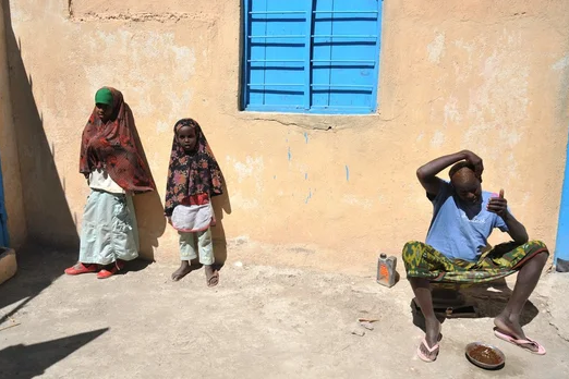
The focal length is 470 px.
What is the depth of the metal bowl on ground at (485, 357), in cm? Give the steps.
Edge pixels: (464, 350), (505, 362)
Physical span ≈ 25.0 cm
Span in pixels = √((505 − 464)² + (362 − 350)²) = 43 px
Depth = focal length × physical span ÷ span in pixels = 470 × 25.0 ÷ 43 = 273.3 cm
